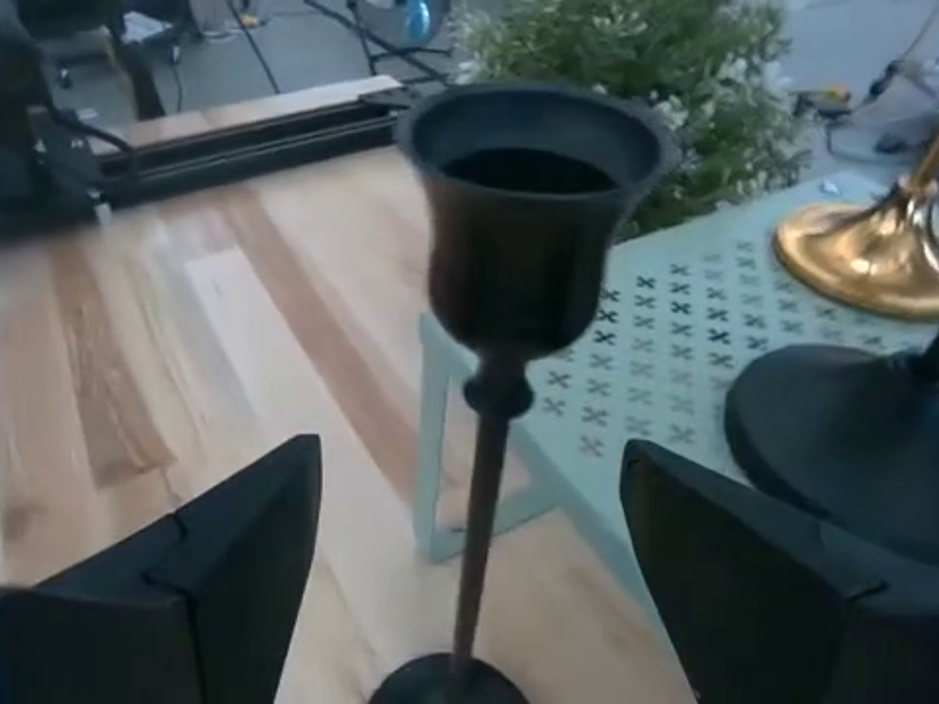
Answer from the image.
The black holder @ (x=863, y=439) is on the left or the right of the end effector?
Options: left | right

right

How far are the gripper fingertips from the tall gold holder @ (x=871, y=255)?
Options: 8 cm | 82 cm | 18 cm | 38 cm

18 cm

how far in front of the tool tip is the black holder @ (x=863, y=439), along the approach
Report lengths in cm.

3 cm.

